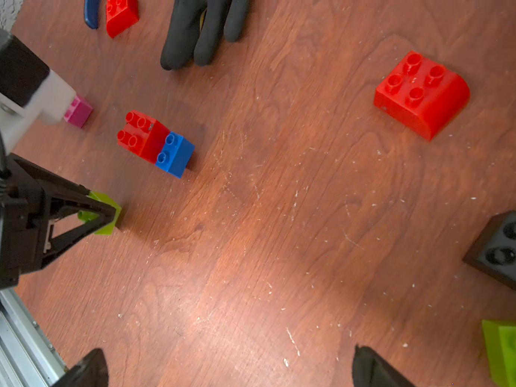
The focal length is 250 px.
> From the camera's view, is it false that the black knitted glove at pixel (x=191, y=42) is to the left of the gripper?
no
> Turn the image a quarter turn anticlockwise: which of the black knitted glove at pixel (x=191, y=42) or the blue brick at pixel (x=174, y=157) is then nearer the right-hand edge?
the blue brick
